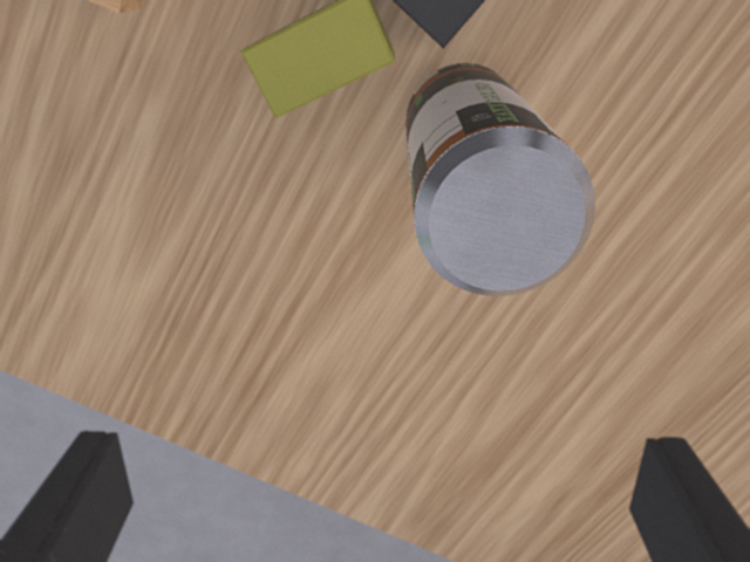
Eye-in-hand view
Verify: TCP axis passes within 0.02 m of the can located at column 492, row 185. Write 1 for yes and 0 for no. 0
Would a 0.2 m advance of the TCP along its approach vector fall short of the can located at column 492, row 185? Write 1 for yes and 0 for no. 0
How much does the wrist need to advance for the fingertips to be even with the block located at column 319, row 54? 0.196 m
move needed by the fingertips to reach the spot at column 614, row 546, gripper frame Right 0.156 m / down 0.282 m / forward 0.228 m
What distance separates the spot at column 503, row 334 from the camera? 0.359 m
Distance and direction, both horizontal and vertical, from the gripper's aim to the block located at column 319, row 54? Left 0.026 m / up 0.035 m
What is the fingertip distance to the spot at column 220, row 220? 0.253 m
